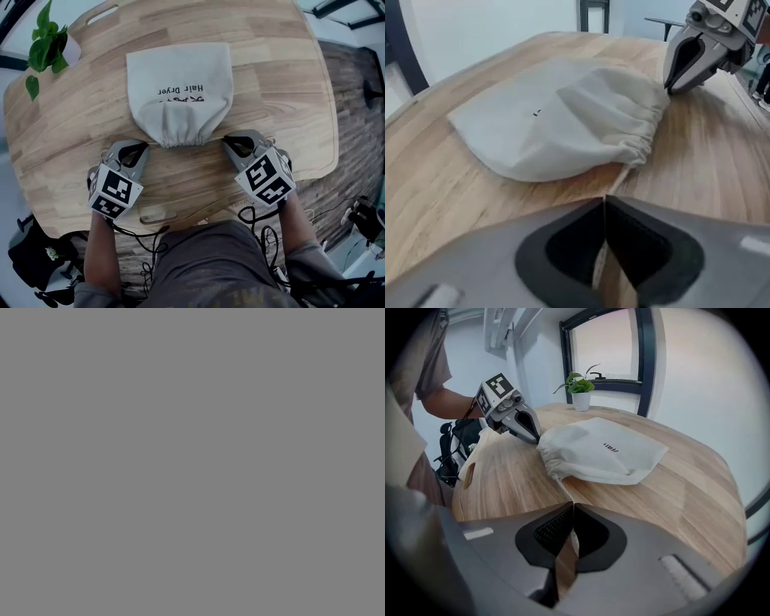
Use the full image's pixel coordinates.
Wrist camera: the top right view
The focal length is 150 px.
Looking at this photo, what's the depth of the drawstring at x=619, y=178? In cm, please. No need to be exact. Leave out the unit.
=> 13
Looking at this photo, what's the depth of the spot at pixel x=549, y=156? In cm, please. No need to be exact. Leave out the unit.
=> 13
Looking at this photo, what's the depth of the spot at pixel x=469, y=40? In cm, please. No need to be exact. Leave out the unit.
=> 55
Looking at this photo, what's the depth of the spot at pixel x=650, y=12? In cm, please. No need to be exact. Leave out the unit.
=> 151
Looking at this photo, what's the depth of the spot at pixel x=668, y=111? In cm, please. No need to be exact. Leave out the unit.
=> 18
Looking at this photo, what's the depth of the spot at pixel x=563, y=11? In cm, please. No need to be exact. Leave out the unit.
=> 101
